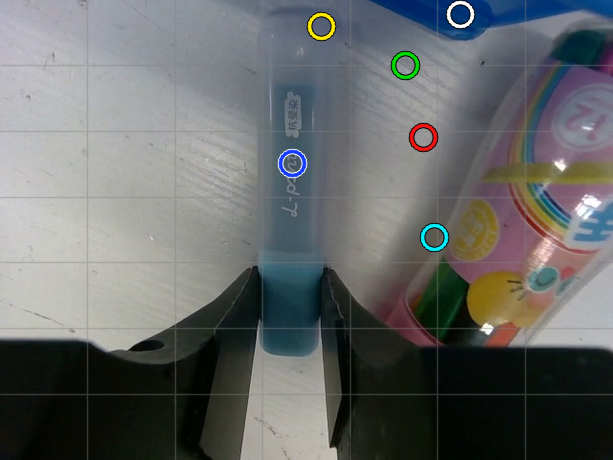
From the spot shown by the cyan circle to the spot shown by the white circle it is 74 mm.
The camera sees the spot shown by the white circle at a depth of 102 mm.
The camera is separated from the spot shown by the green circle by 118 mm.
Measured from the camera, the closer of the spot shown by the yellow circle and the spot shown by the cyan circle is the spot shown by the yellow circle.
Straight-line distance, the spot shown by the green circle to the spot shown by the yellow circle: 29 mm.
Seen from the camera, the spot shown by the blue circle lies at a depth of 121 mm.
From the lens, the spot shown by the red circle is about 127 mm away.
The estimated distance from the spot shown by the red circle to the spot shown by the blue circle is 46 mm.
